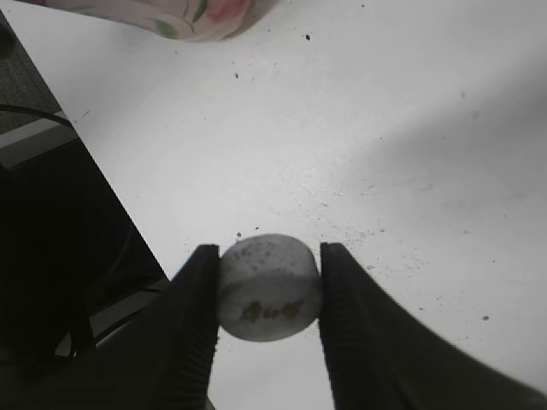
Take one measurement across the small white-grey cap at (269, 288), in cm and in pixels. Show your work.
Actual span: about 2.9 cm
Endpoints: (269, 234), (269, 341)
Span in pixels = 341 - 234 = 107 px
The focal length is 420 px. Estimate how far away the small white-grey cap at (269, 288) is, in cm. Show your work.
Distance = focal length * actual span / span in pixels = 420 * 2.9 / 107 = 11.4 cm
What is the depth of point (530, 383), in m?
0.210
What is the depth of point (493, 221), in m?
0.201
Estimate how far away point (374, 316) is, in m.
0.081
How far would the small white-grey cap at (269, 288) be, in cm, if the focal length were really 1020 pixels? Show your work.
Distance = focal length * actual span / span in pixels = 1020 * 2.9 / 107 = 27.6 cm
